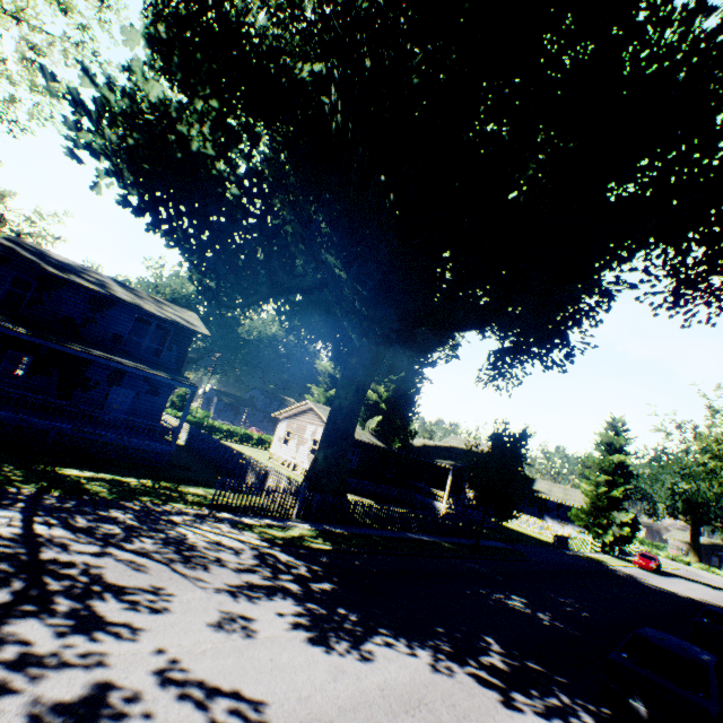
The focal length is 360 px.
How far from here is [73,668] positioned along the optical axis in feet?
16.0

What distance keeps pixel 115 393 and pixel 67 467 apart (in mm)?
8586

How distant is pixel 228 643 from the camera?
6.33 metres

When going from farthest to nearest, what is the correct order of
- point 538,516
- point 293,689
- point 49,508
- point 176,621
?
point 538,516
point 49,508
point 176,621
point 293,689

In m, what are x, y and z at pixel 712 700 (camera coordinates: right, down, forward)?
(6.64, 6.43, 6.84)

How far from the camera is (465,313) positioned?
1889 centimetres

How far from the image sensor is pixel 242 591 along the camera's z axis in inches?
327

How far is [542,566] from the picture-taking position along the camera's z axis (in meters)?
22.4

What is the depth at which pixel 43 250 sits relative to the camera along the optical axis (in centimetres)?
2281

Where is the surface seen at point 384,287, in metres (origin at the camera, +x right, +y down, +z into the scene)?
(0.99, -3.15, 15.38)

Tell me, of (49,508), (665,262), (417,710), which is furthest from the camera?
(665,262)

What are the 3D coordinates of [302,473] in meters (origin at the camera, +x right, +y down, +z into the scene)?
(-5.32, 10.08, 32.41)

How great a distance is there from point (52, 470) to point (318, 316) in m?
14.4

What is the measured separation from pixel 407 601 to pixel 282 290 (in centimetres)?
1282

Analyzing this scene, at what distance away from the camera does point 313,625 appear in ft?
25.4

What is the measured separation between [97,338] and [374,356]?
16195 mm

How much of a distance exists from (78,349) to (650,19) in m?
27.3

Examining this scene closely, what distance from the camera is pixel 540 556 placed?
25891mm

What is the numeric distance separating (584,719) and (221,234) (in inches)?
671

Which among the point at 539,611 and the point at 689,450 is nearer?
the point at 539,611

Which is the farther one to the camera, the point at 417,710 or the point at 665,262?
the point at 665,262

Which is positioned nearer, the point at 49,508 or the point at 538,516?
the point at 49,508

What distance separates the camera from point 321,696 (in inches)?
224
